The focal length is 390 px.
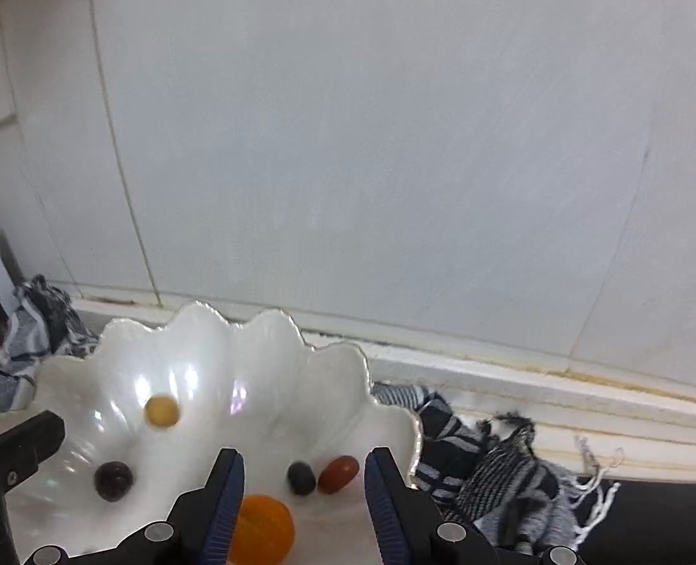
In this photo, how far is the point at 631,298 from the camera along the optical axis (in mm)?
217

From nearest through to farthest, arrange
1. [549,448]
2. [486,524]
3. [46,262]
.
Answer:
[486,524], [549,448], [46,262]

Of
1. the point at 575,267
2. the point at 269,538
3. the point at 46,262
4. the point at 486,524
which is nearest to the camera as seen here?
the point at 269,538

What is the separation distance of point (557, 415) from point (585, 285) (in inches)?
4.48

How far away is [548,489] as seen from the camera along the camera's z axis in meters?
0.19

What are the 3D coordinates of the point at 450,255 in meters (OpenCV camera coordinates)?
(0.063, -0.018, 0.235)

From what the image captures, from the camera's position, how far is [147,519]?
0.19 meters

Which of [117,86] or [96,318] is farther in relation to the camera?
[96,318]

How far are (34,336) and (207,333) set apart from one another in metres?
0.19

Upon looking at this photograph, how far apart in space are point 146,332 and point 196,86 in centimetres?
17.4

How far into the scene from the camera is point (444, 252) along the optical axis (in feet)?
0.77

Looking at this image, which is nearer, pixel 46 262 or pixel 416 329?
pixel 416 329

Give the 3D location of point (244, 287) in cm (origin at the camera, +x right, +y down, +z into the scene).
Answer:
(-7.6, 0.3, 28.2)

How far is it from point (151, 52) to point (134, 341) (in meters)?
0.20

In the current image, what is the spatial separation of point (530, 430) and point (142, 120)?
0.34m

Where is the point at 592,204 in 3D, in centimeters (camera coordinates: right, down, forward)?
(14.3, -5.2, 19.3)

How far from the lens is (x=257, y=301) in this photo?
0.29 metres

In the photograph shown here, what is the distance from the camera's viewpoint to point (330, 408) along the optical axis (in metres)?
0.24

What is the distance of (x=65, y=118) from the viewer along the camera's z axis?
0.21m

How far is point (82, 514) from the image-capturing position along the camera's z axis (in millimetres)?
179

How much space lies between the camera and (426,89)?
182mm

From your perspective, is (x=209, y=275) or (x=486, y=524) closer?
(x=486, y=524)

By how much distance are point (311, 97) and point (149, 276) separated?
0.651ft
